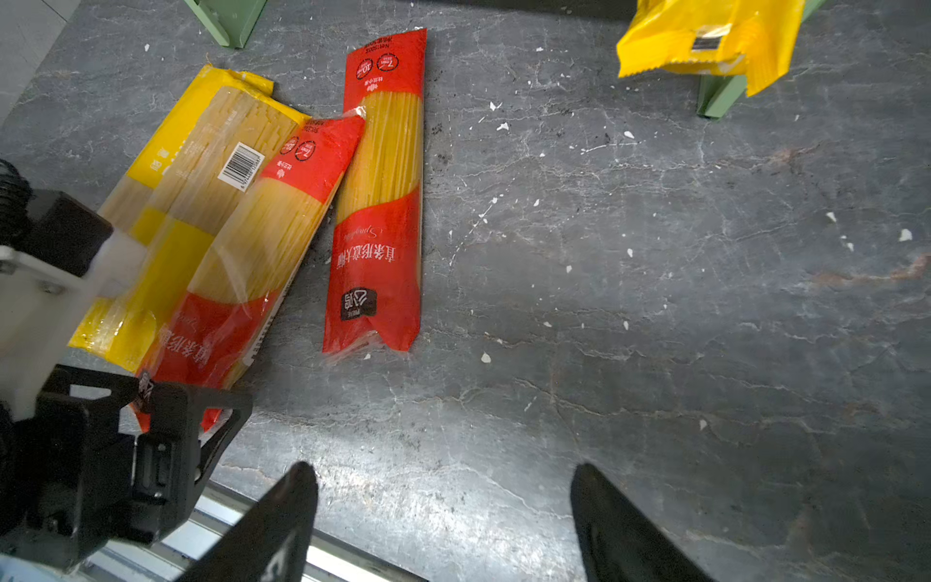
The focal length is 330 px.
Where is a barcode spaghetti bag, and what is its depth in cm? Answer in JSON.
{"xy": [373, 298], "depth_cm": 24.4}
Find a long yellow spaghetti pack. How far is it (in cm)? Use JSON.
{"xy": [693, 37], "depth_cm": 14.0}
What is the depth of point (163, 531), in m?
0.16
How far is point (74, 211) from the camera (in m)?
0.15
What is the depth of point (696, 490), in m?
0.22
